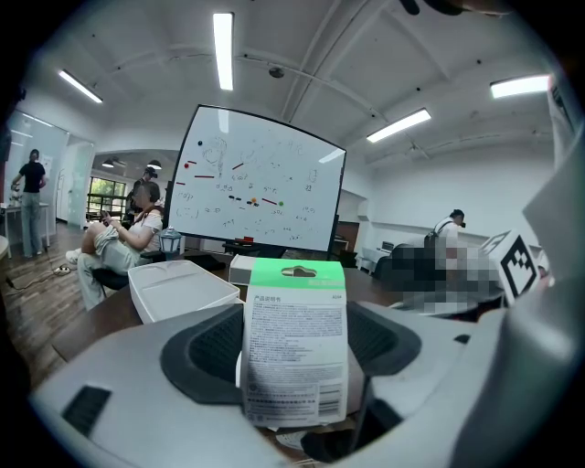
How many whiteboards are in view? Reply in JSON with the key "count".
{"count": 1}
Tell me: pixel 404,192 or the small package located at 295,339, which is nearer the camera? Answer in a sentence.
The small package located at 295,339 is nearer.
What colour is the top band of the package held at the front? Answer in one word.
Green
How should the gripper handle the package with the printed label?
Grip its sides gently, without crushing it.
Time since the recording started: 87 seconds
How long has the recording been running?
The recording has been running for 87 seconds.
